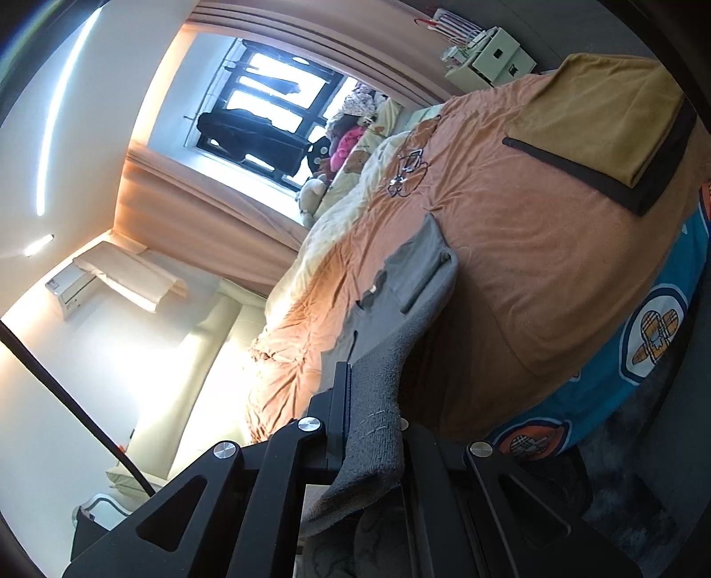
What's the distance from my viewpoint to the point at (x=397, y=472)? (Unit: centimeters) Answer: about 6.8 cm
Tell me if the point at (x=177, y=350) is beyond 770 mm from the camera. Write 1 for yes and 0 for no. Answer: 1
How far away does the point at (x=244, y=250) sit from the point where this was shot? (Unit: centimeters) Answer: about 181.5 cm
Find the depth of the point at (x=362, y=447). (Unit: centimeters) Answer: about 7.6 cm
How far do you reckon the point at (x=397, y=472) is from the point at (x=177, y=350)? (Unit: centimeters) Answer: about 171.1 cm
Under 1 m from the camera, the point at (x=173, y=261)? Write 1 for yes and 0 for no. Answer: 0
